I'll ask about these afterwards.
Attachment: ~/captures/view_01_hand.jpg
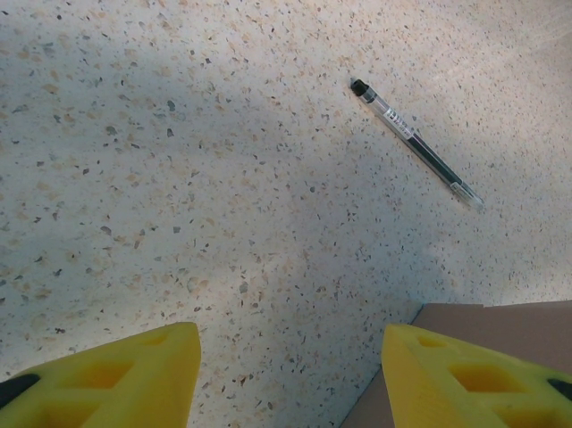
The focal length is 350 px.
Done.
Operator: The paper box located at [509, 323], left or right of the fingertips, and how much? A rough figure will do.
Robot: Right: 11 cm.
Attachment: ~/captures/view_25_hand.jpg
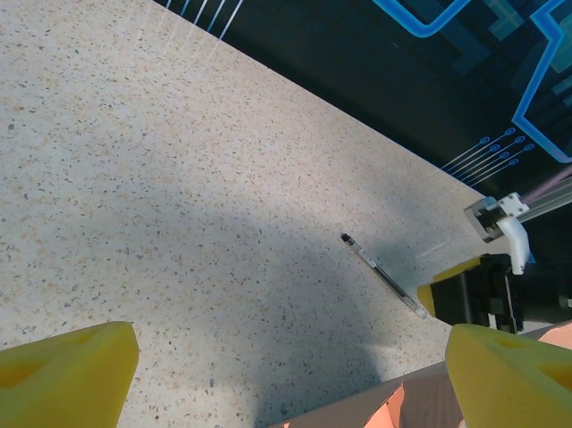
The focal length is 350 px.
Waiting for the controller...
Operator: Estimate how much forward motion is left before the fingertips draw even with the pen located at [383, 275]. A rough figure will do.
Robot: 27 cm.
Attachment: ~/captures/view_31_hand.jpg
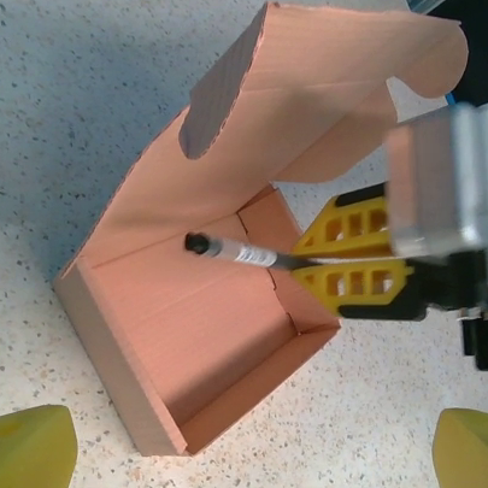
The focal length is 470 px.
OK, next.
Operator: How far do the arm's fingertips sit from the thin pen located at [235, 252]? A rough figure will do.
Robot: 11 cm.
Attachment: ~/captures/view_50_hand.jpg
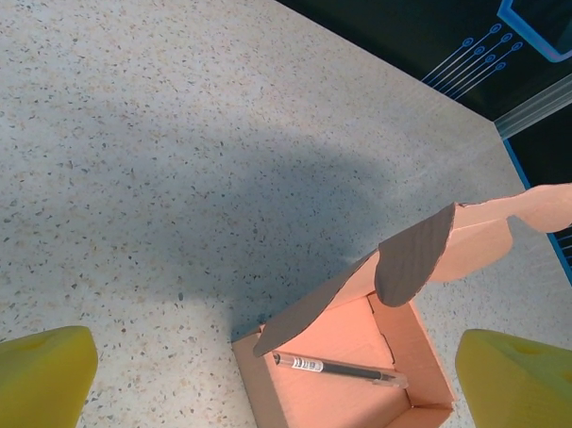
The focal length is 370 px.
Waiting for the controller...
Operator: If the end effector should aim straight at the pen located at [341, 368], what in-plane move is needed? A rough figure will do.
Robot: Right: 5 cm, down: 16 cm.
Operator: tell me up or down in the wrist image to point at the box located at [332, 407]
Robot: Down.
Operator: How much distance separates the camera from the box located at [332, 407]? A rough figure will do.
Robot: 27 cm.
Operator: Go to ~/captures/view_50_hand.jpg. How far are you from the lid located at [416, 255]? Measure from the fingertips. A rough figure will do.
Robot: 6 cm.
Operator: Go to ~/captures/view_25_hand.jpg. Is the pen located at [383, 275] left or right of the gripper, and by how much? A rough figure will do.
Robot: Right: 11 cm.
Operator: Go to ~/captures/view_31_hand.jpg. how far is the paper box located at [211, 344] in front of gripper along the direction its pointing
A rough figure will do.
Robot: 16 cm.
